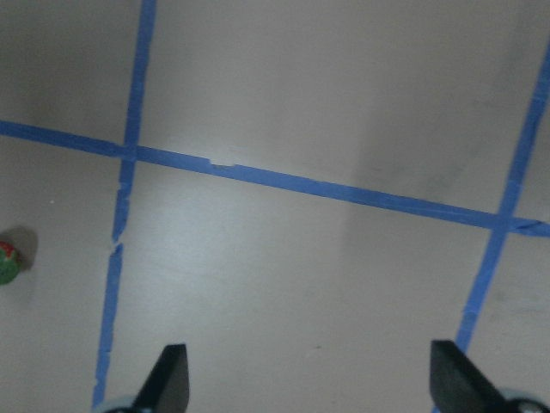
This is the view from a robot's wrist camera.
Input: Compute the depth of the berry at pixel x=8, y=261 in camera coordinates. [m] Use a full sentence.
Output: Along the camera's viewing axis, the berry at pixel x=8, y=261 is 0.277 metres out.
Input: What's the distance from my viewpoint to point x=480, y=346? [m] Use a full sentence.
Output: Looking through the camera, point x=480, y=346 is about 0.268 metres away.
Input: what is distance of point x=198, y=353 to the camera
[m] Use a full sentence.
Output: Point x=198, y=353 has a depth from the camera of 0.287 metres.
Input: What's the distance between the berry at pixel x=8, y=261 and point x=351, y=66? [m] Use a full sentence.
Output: The vector from the berry at pixel x=8, y=261 to point x=351, y=66 has a length of 0.266 metres.
